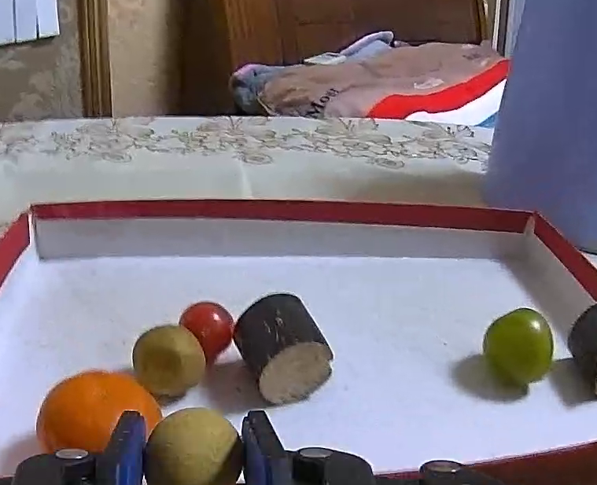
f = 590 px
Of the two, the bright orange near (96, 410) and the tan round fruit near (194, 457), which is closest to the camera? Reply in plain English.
Of the bright orange near (96, 410) and the tan round fruit near (194, 457), the one in front from the camera's view is the tan round fruit.
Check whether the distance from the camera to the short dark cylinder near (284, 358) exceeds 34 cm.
No.
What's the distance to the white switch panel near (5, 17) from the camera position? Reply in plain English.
Along the camera's viewing axis, the white switch panel near (5, 17) is 82.0 cm out.
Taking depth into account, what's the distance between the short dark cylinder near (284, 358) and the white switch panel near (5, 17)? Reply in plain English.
The distance of the short dark cylinder near (284, 358) from the white switch panel near (5, 17) is about 85.5 cm.
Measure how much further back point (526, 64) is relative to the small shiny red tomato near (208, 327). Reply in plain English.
Along the optical axis, point (526, 64) is offset behind the small shiny red tomato near (208, 327) by 17.6 cm.
